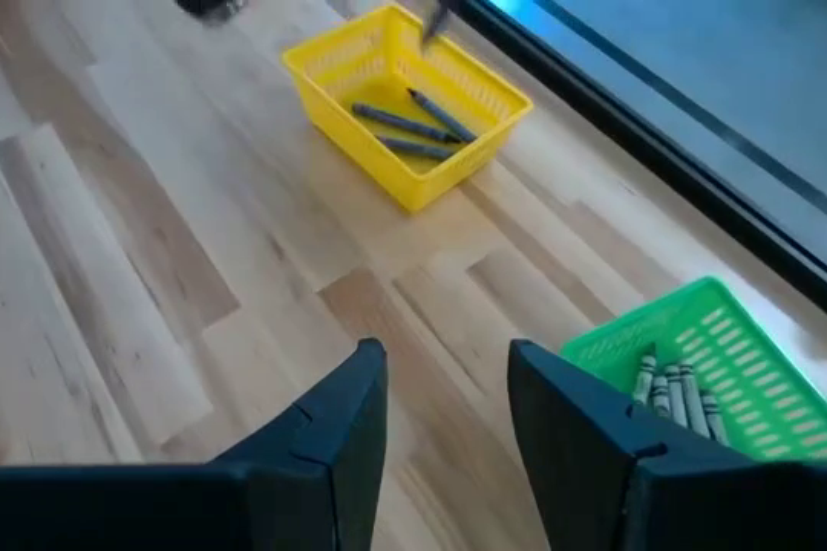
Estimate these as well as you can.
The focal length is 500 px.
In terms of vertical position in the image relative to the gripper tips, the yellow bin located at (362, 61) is further up.
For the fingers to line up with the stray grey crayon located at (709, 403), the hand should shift 16.9 centimeters to the right.
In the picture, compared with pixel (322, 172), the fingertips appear lower.
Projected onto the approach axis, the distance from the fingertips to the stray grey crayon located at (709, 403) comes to 15.3 centimeters.
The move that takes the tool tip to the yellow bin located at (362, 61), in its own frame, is 4.9 centimeters to the left, 7.7 centimeters up and 34.3 centimeters forward.
